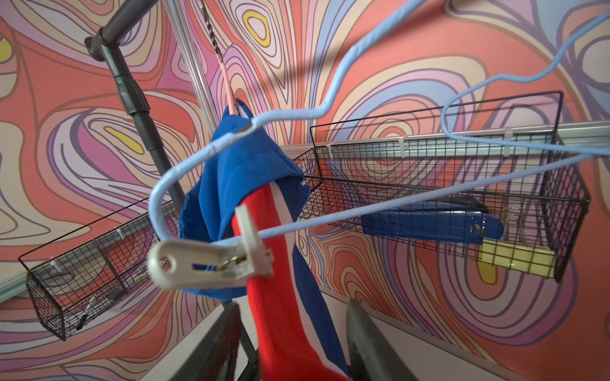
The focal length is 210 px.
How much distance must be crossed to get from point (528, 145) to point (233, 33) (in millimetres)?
663

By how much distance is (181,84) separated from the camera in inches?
27.16

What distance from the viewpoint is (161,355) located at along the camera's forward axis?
0.703 meters

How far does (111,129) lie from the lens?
57.1 cm

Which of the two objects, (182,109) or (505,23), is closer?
(505,23)

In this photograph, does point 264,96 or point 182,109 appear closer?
point 264,96

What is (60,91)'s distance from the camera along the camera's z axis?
0.498 metres

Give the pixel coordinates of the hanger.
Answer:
(290, 115)

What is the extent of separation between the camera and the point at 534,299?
14.90 inches

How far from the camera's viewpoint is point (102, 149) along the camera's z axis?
1.837 feet

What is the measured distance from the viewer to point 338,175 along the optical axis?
1.799 ft

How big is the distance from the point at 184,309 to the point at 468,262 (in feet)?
2.760

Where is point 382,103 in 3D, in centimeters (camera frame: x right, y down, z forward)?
(17.3, -15.9, 41.9)

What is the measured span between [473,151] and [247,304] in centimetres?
65.8

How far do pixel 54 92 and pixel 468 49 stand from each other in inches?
32.67

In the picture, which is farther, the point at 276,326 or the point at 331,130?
the point at 331,130

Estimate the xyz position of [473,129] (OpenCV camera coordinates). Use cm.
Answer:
(28.7, -9.1, 34.1)

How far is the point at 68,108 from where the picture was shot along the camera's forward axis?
1.673 ft
